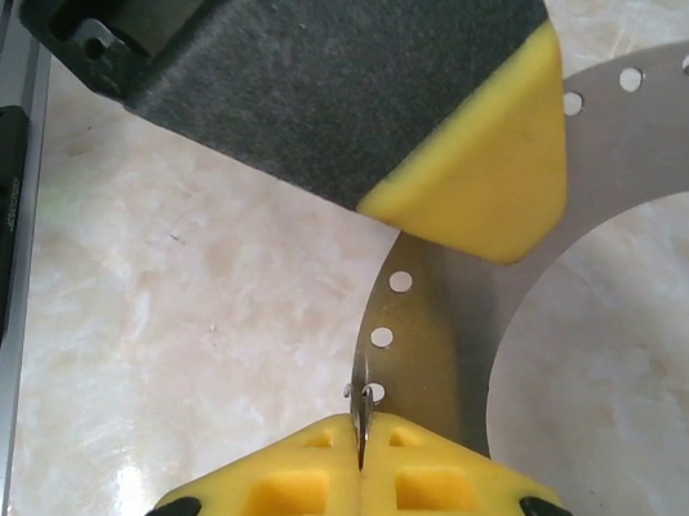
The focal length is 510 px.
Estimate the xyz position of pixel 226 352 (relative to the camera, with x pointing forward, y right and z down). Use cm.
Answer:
(23.8, -5.5, 4.4)

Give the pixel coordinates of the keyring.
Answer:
(457,336)

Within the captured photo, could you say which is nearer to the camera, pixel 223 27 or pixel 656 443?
pixel 223 27

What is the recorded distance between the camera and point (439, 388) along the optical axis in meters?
0.104

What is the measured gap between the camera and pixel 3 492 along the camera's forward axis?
205 mm

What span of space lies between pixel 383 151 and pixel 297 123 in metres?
0.012

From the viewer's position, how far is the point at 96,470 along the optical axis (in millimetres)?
208

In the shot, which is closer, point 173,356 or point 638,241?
point 173,356

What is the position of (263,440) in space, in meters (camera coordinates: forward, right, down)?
(0.212, -0.033, 0.076)

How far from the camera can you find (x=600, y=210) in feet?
0.300

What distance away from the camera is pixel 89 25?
0.072m

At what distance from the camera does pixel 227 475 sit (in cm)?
7.2

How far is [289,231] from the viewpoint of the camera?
0.282 meters

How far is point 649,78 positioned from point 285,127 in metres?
0.065

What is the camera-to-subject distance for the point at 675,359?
0.732 ft

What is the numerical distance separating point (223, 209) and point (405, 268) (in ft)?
0.698

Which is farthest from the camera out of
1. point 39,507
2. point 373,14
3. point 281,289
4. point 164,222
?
point 164,222
